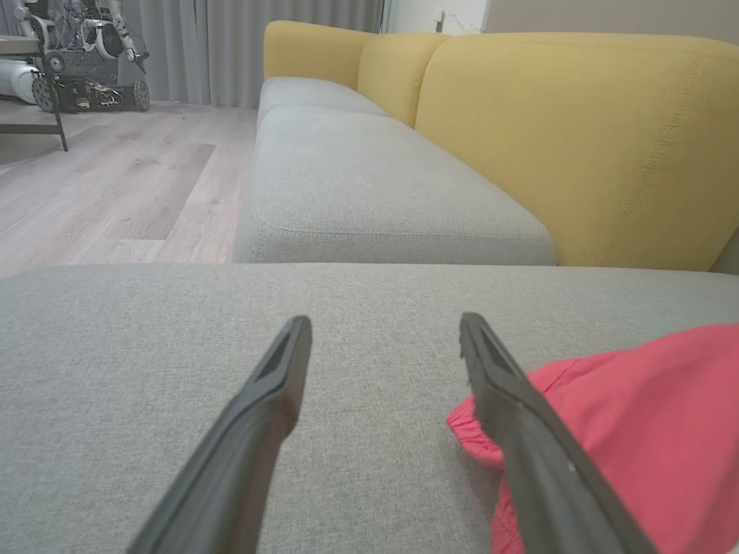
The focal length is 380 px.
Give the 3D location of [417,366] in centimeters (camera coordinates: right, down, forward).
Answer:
(3.5, 6.5, 26.9)

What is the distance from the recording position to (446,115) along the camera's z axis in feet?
4.118

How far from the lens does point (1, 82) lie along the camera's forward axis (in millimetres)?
2503

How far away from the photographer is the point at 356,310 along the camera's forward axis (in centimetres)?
32.7

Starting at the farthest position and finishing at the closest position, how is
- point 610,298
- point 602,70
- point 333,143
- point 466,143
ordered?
point 466,143 > point 333,143 > point 602,70 > point 610,298

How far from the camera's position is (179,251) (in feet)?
3.692

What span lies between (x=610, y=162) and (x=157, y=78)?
359.1 cm

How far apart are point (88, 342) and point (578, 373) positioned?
12.80 inches

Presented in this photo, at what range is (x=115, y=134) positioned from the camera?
2.170 meters

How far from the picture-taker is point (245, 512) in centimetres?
5.9

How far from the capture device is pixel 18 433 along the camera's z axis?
7.92 inches

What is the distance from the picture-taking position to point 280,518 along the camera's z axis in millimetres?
174

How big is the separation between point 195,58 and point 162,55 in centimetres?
25.2

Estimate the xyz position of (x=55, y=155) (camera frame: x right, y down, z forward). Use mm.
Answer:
(-1429, -557, 1734)

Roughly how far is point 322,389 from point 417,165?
0.686 meters

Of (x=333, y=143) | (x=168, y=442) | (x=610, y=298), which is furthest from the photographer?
(x=333, y=143)

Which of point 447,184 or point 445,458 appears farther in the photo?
point 447,184

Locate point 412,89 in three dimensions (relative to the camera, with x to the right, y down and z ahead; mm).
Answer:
(179, -768, 1562)

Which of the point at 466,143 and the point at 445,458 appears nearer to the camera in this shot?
the point at 445,458

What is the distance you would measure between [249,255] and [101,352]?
1.099 feet

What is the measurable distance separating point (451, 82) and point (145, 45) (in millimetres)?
2935

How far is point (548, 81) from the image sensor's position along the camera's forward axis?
78.8cm

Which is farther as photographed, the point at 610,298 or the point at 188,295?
the point at 610,298
